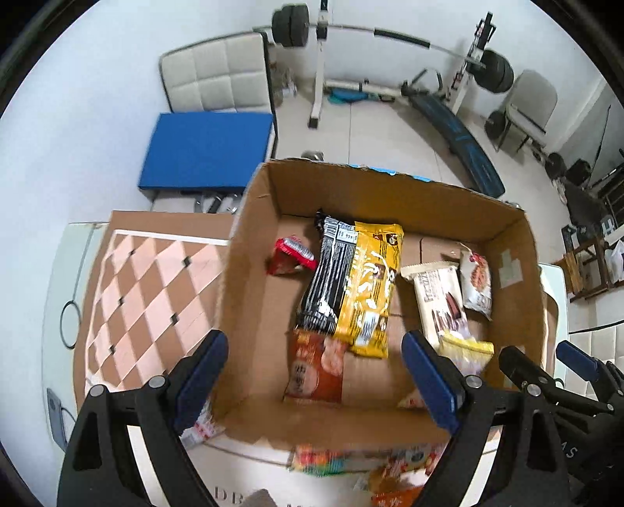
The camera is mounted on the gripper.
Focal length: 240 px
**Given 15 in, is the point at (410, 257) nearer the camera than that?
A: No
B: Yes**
B

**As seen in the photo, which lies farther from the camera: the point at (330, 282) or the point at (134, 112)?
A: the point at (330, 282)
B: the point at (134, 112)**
B

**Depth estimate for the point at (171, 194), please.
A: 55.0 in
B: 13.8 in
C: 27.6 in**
C

